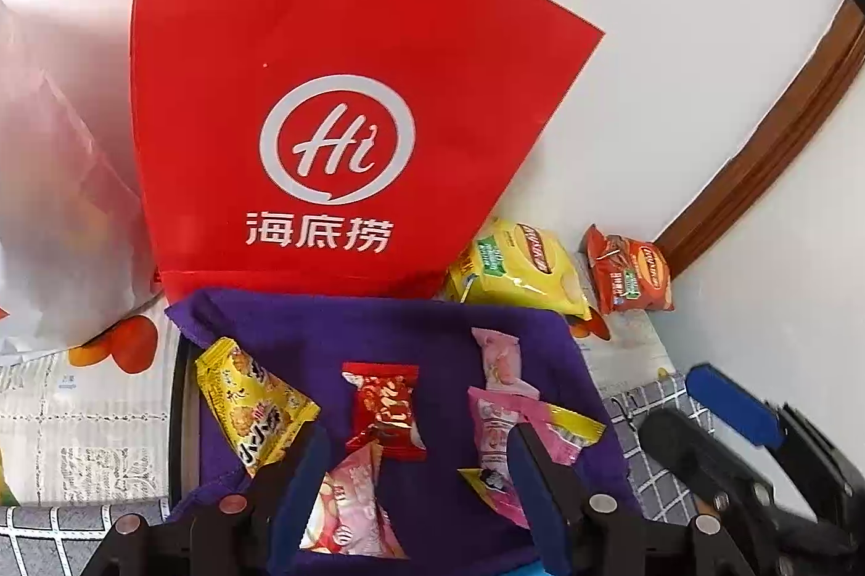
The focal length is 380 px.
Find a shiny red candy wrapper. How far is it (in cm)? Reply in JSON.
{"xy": [386, 412], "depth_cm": 25.1}
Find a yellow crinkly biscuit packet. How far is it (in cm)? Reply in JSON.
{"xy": [252, 405], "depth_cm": 19.8}
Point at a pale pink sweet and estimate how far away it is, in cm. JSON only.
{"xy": [502, 365], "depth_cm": 30.8}
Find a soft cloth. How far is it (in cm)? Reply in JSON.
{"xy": [412, 337], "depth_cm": 31.1}
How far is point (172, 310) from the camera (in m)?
0.216
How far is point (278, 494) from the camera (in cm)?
7.9
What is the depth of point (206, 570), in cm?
5.3
